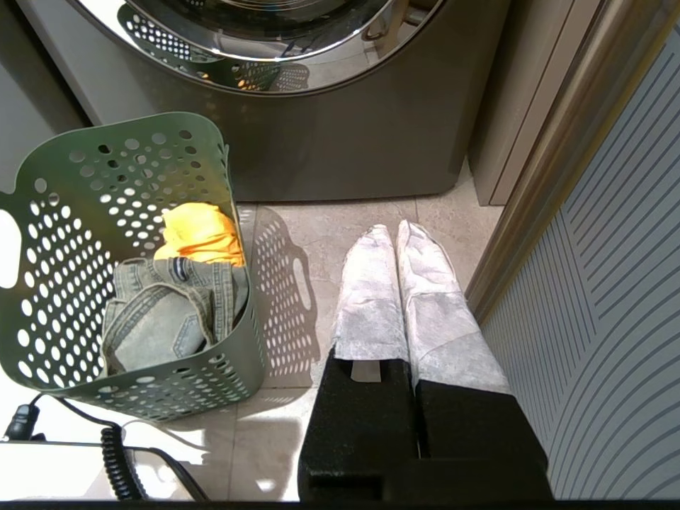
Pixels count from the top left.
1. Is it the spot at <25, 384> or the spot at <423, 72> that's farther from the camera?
the spot at <423, 72>
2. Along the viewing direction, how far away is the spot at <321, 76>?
0.672 m
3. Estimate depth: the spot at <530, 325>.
0.478 m
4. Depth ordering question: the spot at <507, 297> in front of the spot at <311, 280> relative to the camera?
yes
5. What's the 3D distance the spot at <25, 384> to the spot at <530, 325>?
0.545 m
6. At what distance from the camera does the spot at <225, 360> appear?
0.535 m
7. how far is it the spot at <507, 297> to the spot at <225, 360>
0.345 m
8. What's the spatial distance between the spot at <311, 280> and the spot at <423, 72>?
0.414 m
